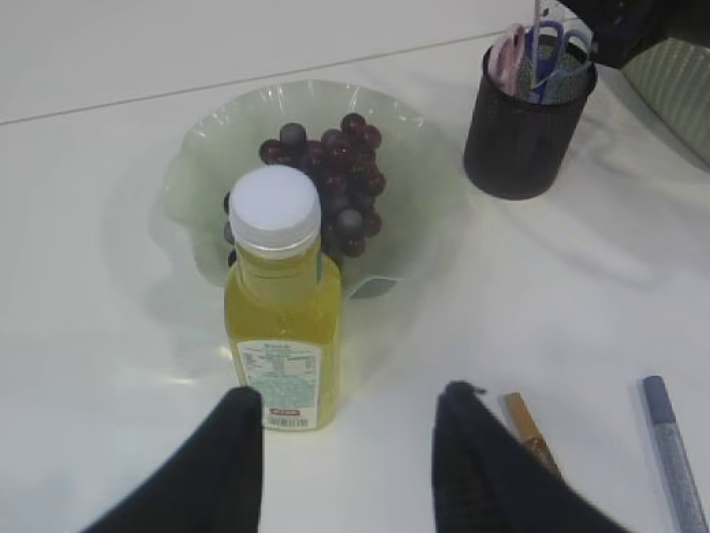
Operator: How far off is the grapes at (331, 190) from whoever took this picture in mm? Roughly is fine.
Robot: 441 millimeters
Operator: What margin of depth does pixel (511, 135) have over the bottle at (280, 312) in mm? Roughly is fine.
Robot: 181 millimeters
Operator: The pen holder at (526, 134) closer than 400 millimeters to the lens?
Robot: no
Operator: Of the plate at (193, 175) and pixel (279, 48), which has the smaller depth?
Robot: the plate at (193, 175)
